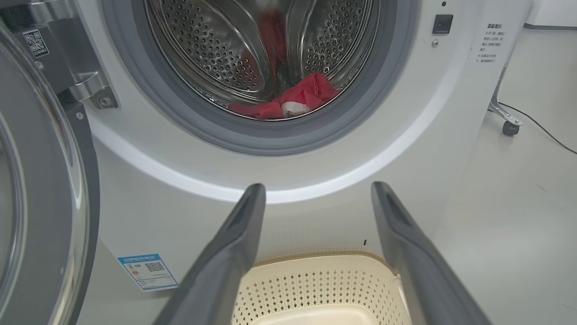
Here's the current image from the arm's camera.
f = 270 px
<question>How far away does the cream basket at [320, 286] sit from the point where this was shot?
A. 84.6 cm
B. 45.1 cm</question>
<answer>B.</answer>
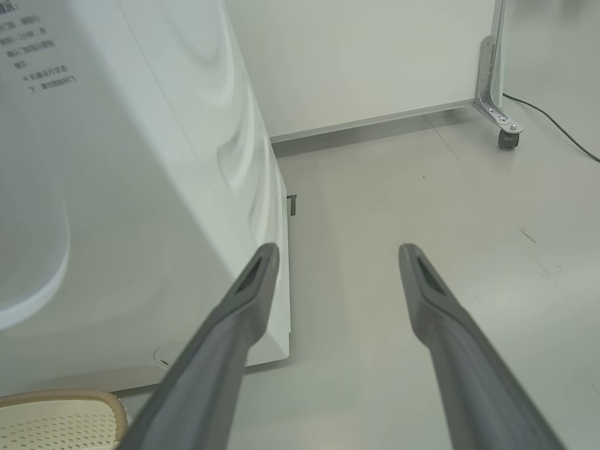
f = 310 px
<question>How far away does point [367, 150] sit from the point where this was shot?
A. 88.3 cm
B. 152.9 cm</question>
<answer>A.</answer>
